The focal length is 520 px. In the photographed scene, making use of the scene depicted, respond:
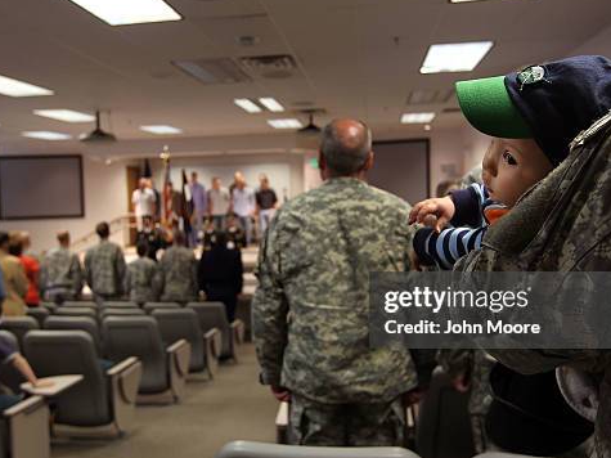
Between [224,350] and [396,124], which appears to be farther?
[396,124]

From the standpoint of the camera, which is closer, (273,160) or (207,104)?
(207,104)

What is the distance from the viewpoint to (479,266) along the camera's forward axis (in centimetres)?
57

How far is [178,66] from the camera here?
18.0ft

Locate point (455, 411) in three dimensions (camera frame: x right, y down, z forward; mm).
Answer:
(630, 763, 2193)

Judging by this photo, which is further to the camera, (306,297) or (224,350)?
(224,350)

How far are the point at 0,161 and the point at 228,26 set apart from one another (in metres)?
11.8

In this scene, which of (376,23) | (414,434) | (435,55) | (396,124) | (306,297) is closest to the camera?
(306,297)

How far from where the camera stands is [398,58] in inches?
213

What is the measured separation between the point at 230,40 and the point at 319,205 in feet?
10.9

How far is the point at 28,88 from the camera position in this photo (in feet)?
20.7

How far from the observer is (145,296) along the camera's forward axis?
6471 millimetres

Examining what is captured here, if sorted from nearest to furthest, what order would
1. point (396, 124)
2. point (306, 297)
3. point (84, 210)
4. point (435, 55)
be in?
point (306, 297)
point (435, 55)
point (396, 124)
point (84, 210)

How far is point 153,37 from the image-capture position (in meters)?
4.46

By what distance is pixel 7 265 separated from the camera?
4.52 meters

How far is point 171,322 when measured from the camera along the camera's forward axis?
4.83 m

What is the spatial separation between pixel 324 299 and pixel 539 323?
1.22 metres

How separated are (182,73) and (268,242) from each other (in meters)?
4.60

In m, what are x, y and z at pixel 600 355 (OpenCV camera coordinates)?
(0.30, 0.13, 0.54)

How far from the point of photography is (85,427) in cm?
366

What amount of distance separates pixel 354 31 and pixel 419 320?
3901 millimetres

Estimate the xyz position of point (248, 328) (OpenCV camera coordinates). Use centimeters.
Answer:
(-84, 147, 767)

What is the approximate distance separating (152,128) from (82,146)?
11.1 ft
